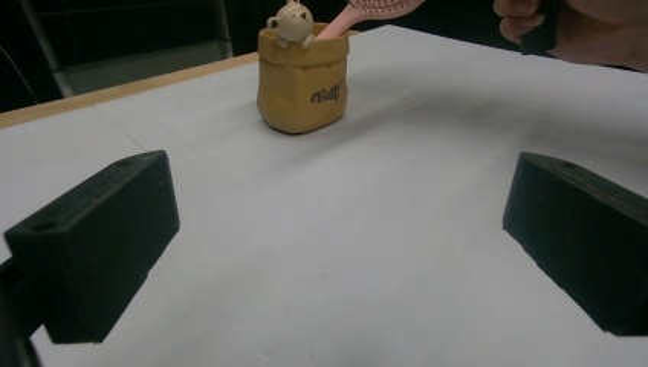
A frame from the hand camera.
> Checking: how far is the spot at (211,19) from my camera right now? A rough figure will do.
1647 mm
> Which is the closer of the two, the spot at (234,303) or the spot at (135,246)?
The spot at (135,246)
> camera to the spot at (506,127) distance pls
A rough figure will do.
309 mm
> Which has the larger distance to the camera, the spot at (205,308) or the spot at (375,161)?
The spot at (375,161)
